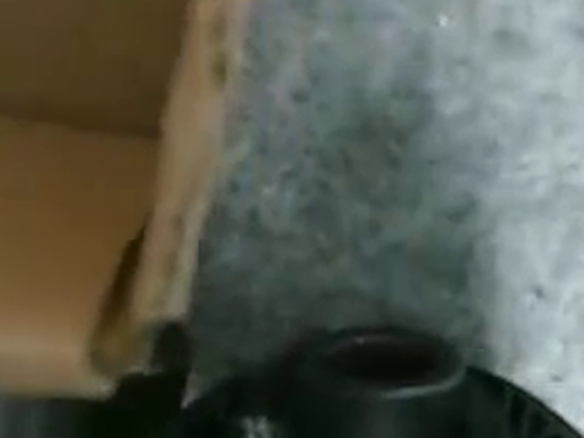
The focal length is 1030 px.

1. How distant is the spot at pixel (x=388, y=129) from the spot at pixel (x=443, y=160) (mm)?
around 6 mm
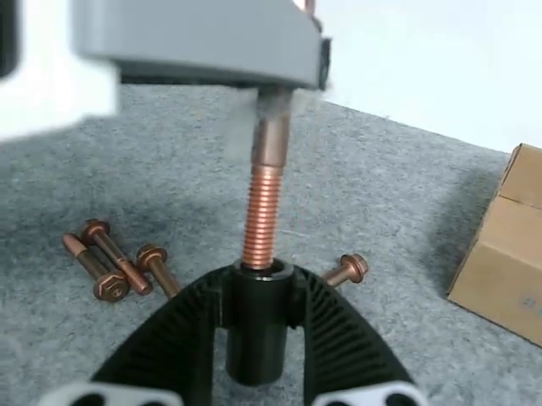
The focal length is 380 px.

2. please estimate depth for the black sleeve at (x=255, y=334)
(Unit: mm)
around 113 mm
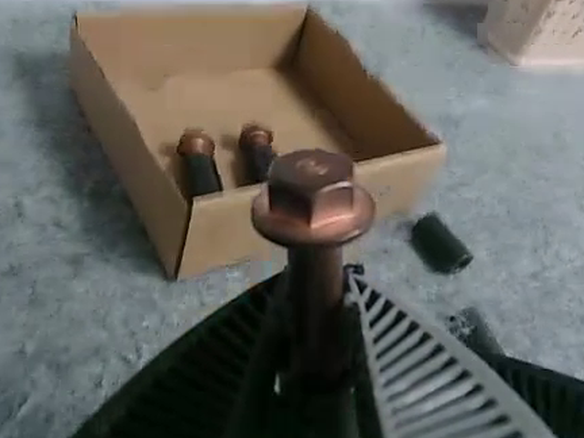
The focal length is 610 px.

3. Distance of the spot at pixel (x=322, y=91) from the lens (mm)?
around 405 mm
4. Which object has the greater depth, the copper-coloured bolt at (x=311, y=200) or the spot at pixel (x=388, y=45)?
the spot at pixel (x=388, y=45)
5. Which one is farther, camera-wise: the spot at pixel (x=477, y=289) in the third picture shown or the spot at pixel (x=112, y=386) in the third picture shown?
the spot at pixel (x=477, y=289) in the third picture shown
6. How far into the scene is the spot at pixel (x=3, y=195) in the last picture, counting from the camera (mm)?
around 294 mm
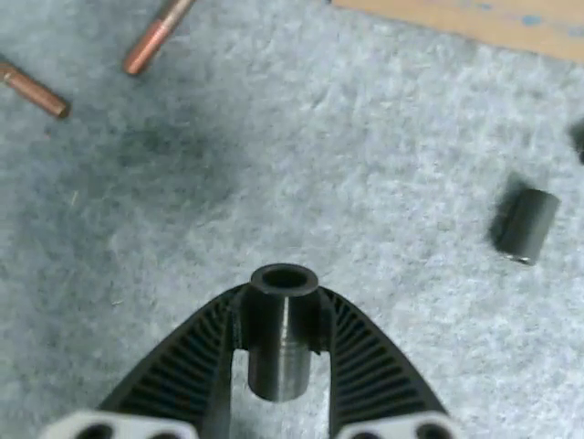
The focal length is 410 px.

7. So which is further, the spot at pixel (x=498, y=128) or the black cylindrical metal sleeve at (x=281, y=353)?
the spot at pixel (x=498, y=128)
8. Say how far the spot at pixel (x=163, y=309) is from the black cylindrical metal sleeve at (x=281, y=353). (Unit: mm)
around 110 mm
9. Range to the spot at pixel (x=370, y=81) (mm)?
around 209 mm
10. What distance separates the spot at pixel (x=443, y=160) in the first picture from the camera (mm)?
around 95 mm
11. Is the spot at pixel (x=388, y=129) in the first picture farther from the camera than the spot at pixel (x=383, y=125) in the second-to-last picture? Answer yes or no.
no
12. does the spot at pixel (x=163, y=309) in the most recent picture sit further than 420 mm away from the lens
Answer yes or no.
no
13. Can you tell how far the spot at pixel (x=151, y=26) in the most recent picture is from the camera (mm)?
around 204 mm
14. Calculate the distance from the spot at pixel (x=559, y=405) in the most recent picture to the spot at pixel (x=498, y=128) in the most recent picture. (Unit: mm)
around 139 mm
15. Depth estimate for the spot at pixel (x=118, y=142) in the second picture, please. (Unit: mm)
around 386 mm
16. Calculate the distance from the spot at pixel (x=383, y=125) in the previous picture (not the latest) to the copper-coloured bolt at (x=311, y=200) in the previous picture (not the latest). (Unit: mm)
around 278 mm
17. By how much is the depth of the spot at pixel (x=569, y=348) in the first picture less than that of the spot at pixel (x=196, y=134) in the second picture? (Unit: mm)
308 mm
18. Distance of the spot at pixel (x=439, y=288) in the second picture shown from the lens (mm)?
around 254 mm
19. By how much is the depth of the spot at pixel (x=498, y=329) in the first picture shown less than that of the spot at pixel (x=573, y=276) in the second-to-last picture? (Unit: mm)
258 mm
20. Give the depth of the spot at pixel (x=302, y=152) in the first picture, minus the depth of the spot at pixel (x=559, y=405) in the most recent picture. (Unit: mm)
-105 mm
